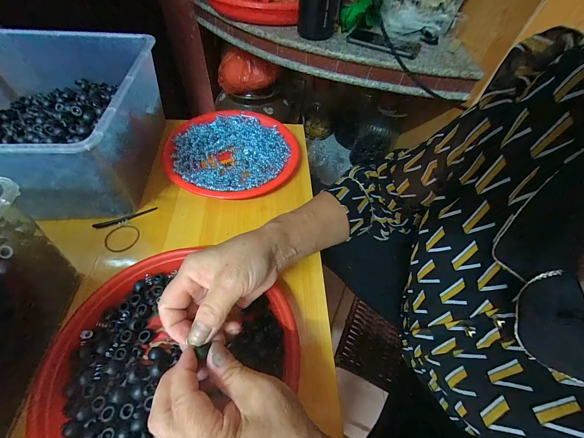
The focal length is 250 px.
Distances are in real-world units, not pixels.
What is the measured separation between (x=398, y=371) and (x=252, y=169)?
0.433 meters

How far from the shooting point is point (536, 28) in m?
0.445

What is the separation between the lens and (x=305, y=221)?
0.901ft

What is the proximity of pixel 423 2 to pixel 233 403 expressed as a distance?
2.974 feet

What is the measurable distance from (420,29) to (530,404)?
33.05 inches

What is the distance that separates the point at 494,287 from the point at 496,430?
103mm

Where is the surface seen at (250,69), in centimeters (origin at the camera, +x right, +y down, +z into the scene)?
(-13.5, -49.1, 81.9)

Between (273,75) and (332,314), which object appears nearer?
(332,314)

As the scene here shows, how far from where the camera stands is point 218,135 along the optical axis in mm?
463

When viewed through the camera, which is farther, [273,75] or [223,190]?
[273,75]

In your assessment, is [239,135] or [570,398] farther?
[239,135]

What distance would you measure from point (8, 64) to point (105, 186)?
1.129 ft

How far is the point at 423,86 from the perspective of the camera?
1.918 feet

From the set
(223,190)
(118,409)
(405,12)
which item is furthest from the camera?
(405,12)

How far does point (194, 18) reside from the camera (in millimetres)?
731

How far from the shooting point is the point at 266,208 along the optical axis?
39.9 centimetres

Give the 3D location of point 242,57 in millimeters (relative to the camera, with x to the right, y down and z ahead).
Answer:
(-156, -512, 793)

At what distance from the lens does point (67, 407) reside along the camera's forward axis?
230 mm

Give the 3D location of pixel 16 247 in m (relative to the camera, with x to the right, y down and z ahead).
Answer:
(-0.249, 0.026, 0.226)

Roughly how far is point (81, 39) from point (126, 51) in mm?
61

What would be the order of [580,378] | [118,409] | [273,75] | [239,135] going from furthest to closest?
1. [273,75]
2. [239,135]
3. [118,409]
4. [580,378]

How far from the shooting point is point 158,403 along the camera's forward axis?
0.572ft

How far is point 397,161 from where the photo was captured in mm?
310
